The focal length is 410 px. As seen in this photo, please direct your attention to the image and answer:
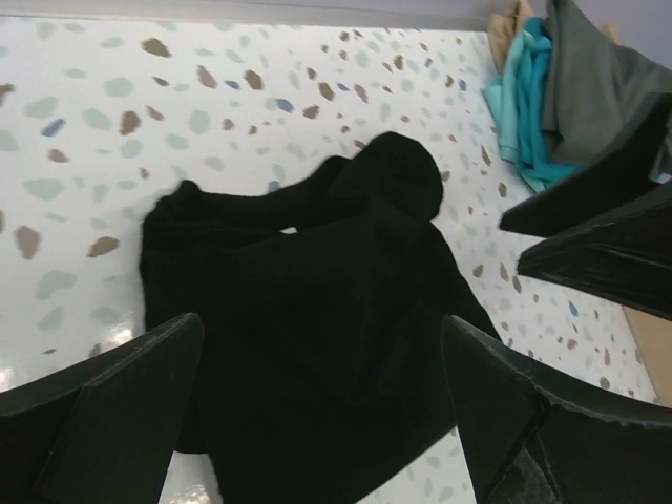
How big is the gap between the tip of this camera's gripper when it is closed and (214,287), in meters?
0.12

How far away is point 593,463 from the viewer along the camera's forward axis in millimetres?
60

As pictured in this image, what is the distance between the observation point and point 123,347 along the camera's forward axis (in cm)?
10.7

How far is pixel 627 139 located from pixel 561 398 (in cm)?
24.4

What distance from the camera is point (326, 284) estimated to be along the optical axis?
243 mm

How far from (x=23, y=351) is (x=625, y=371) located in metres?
0.63

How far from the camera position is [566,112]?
440mm

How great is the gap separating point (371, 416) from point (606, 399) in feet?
0.74

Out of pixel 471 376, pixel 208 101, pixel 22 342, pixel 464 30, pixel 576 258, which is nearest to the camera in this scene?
pixel 471 376

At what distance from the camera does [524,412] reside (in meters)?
0.08

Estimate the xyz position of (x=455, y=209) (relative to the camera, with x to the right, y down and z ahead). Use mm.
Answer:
(120, -49, 435)

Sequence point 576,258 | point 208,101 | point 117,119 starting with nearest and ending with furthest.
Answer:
1. point 576,258
2. point 117,119
3. point 208,101

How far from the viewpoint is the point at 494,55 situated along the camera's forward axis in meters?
0.53

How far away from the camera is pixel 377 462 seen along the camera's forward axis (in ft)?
0.90

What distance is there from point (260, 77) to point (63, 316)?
0.24 metres

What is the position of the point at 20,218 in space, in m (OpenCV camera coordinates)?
(-0.196, -0.022, 0.246)

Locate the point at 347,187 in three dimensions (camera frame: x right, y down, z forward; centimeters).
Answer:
(0.3, -5.2, 31.2)

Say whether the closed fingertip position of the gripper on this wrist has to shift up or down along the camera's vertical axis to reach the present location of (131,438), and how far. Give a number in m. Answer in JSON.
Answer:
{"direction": "down", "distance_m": 0.019}

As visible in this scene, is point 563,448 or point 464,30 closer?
point 563,448

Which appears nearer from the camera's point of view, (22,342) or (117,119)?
(22,342)

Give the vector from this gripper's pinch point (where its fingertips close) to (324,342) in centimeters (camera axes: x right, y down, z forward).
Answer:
(-0.4, 3.4, 12.7)

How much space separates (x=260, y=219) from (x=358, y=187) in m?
0.08

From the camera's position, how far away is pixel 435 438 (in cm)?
29.8

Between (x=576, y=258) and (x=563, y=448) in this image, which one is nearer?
(x=563, y=448)

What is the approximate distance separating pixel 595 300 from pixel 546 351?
0.13m

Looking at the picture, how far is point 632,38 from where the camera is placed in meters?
0.60

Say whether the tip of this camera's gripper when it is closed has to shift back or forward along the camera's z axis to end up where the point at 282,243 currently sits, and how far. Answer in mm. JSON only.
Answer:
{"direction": "forward", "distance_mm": 95}
